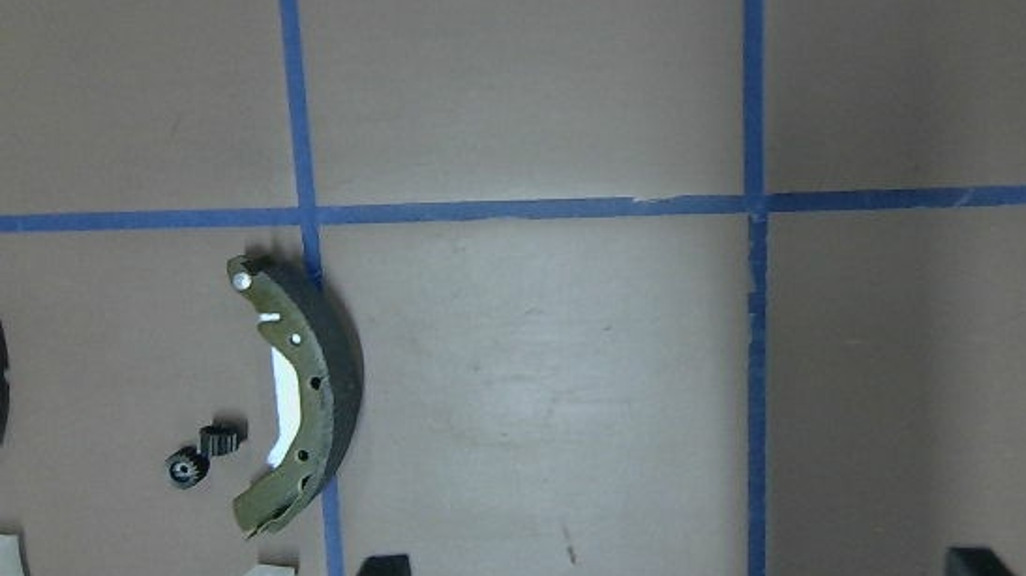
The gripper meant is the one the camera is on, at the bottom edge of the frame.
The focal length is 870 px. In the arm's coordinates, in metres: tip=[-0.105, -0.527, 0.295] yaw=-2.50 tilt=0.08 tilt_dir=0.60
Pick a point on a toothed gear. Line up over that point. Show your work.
Toothed gear: pixel (184, 464)
Spot straight below the gripper: (681, 301)
Offset right in the image ≈ -0.282 m
Offset up in the image ≈ -0.092 m
Image right, in the arm's axes = (cos(yaw), sin(yaw)) = (cos(-2.50), sin(-2.50)) = (-0.801, -0.598)
Image up, in the arm's axes = (-sin(yaw), cos(yaw)) = (0.598, -0.801)
Move = offset right · image right + offset up · image up = -0.282 · (-0.801, -0.598) + (-0.092) · (0.598, -0.801) = (0.171, 0.242) m
Target = tip + move = (-0.105, -0.527) + (0.171, 0.242) = (0.066, -0.285) m
Length of the move = √(0.171² + 0.242²) = 0.296 m
Already lined up (within 0.02 m)? 0.296 ≥ 0.02, so no
